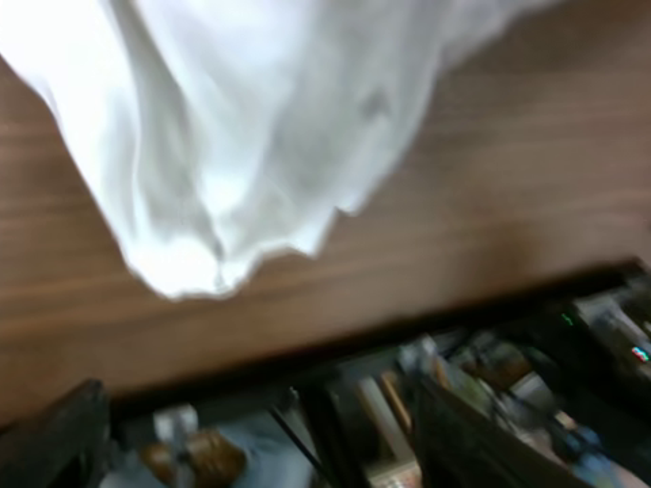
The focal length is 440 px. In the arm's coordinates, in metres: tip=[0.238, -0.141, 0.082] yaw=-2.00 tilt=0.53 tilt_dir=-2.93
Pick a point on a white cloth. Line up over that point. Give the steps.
White cloth: at (238, 106)
Going straight down, the gripper lands at: (171, 139)
Offset right in the image ~ 0.024 m
Offset up in the image ~ 0.009 m
Image right, in the arm's axes = (cos(yaw), sin(yaw)) = (cos(-2.00), sin(-2.00)) = (-0.416, -0.909)
Image up, in the arm's axes = (-sin(yaw), cos(yaw)) = (0.909, -0.416)
Move = offset right * image right + offset up * image up = 0.024 * (-0.416, -0.909) + 0.009 * (0.909, -0.416) = (-0.002, -0.026) m
Goal = tip + move = (0.238, -0.141) + (-0.002, -0.026) = (0.236, -0.167) m
Distance to move = sqrt((-0.002)**2 + (-0.026)**2) = 0.026 m
Lined up already (within 0.02 m)? 0.026 >= 0.02, so no
